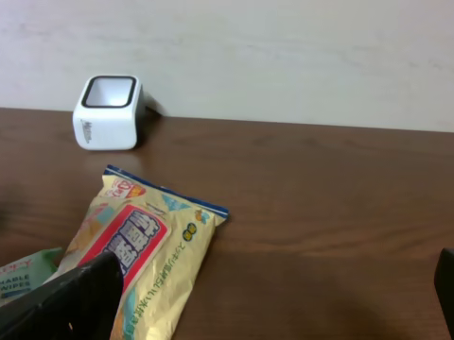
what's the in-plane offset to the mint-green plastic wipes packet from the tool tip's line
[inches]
8.1 inches left and 4.0 inches down
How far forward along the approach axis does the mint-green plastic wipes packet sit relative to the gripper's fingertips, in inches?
3.9 inches
